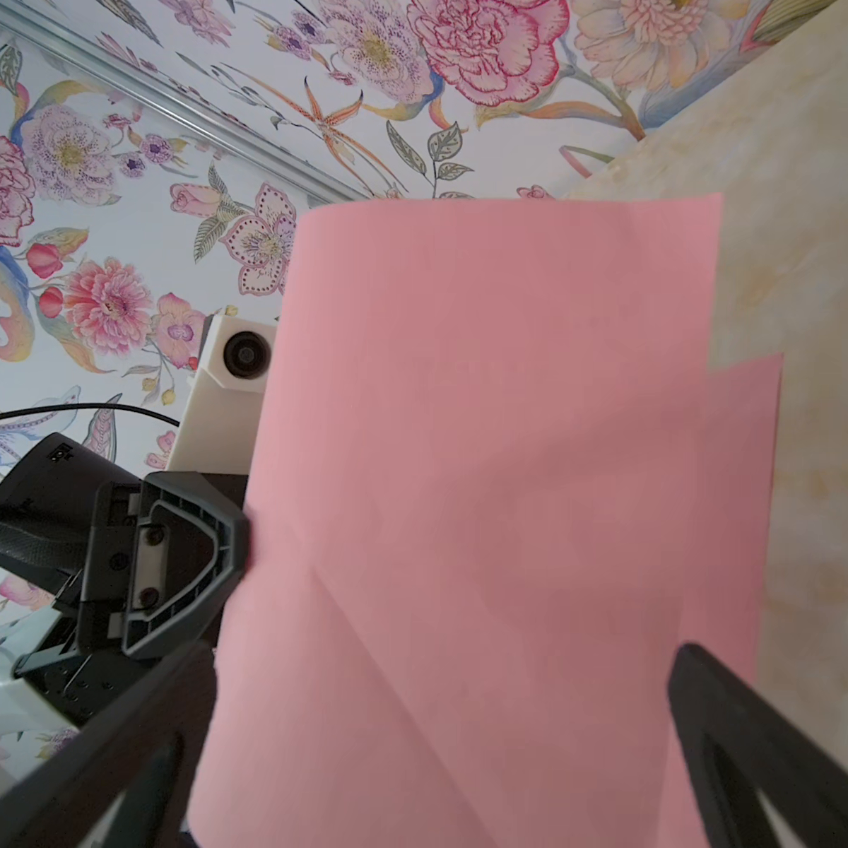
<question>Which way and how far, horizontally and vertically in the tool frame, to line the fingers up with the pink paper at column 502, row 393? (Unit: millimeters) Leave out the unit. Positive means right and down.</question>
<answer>14, -37</answer>
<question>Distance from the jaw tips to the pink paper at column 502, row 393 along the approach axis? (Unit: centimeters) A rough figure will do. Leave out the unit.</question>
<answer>5</answer>
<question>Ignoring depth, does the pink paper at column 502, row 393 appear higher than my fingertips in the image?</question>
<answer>yes</answer>
